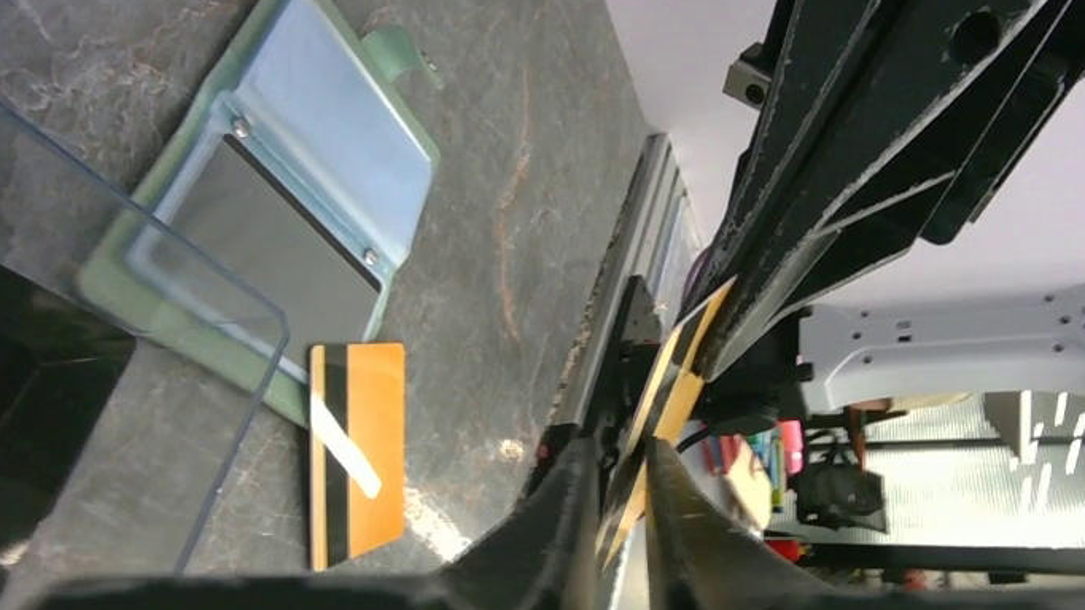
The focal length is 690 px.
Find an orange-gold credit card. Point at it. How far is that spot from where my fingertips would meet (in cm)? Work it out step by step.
Where the fingertips would meet: pixel (620, 451), depth ≈ 14.9 cm
Orange-gold credit card: pixel (353, 370), depth ≈ 27.7 cm
Forward = object depth - fingertip depth = 27.7 - 14.9 = 12.8 cm
Right of the fingertips ≈ -10.9 cm
Down from the fingertips ≈ -1.7 cm
Total distance = √(forward² + right² + down²) = √(12.8² + (-10.9)² + (-1.7)²) = 16.9 cm
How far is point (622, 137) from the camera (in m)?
0.599
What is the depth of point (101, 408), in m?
0.188
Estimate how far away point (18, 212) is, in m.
0.178
